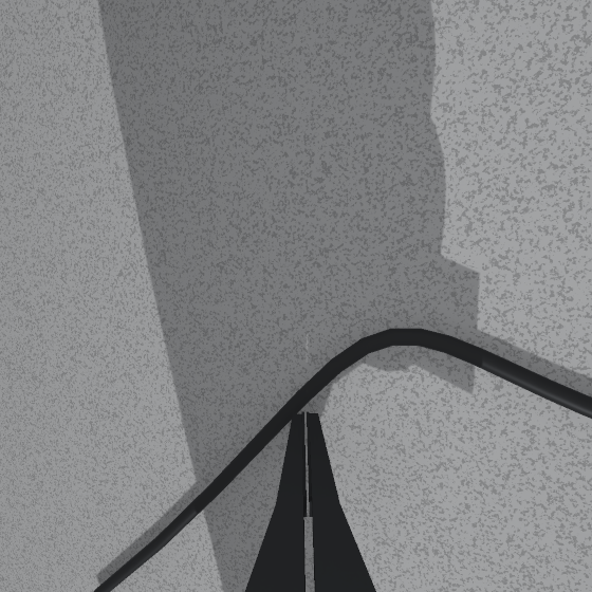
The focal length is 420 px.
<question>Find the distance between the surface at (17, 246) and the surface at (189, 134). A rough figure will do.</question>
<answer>114 mm</answer>
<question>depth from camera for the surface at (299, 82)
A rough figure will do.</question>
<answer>142 mm</answer>
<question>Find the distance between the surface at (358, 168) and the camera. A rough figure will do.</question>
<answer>138 mm</answer>
